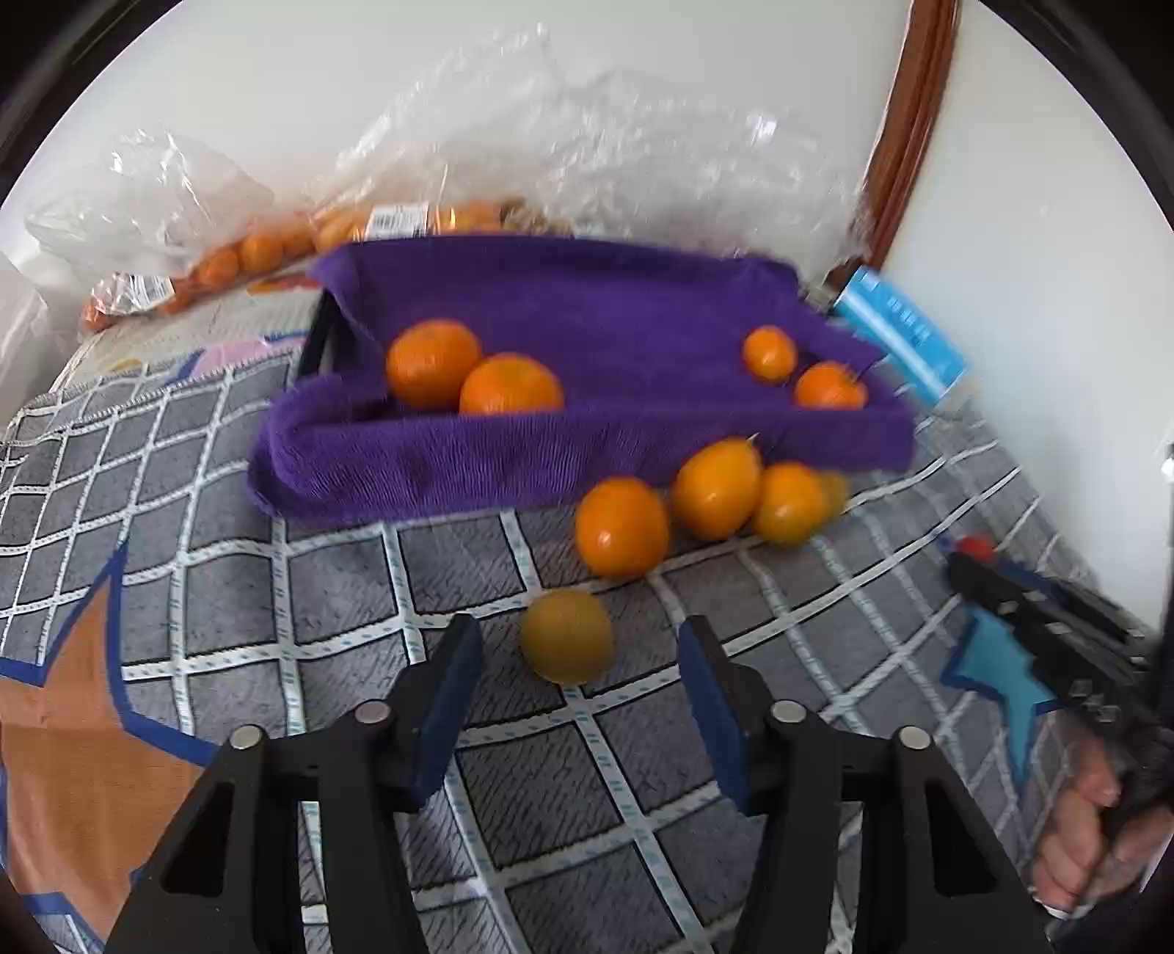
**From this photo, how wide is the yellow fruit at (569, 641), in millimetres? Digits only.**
25

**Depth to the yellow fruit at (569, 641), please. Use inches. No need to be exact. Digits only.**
5

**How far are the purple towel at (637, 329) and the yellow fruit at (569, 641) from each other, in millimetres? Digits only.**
214

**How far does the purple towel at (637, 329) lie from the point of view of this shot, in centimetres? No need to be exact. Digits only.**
26

